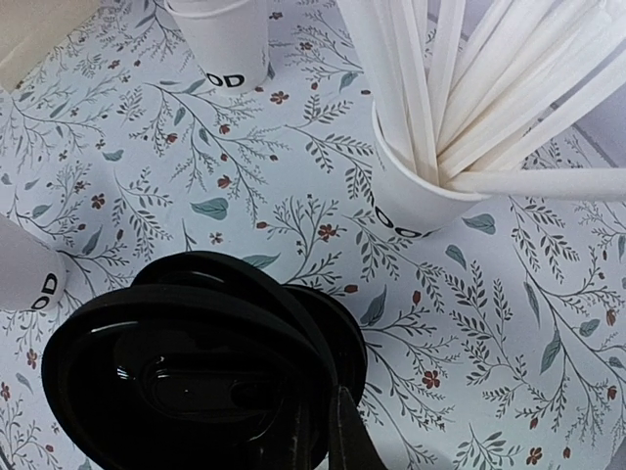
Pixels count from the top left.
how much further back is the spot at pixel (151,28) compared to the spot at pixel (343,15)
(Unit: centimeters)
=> 25 centimeters
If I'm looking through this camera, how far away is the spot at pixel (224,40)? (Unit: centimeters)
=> 23 centimeters
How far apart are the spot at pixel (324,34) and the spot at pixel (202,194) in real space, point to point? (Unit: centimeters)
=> 23 centimeters
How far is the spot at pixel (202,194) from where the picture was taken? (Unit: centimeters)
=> 27 centimeters
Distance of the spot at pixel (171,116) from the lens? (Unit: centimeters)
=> 30 centimeters
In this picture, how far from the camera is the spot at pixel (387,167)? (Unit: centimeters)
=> 17 centimeters
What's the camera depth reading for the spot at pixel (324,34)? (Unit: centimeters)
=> 33 centimeters
